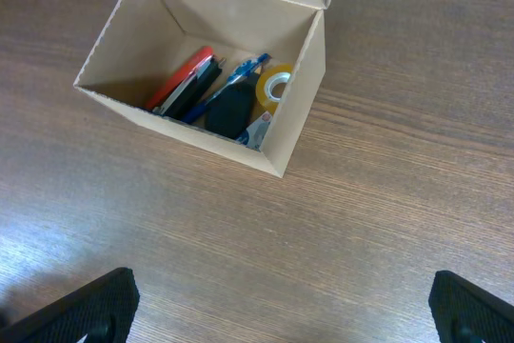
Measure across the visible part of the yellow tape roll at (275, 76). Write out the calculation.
True size ≈ 5.1 cm
Edge pixels: (263, 105), (280, 64)
Size in the image = √((280 − 263)² + (105 − 64)²) = 44 px
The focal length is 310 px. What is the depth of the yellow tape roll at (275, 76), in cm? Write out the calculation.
Depth = focal length × true size / size in the image = 310 × 5.1 / 44 = 35.9 cm
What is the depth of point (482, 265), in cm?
28.9
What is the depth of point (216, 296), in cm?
31.9
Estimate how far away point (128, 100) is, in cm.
34.0
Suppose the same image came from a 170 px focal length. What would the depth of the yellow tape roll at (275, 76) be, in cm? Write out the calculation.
Depth = focal length × true size / size in the image = 170 × 5.1 / 44 = 19.7 cm
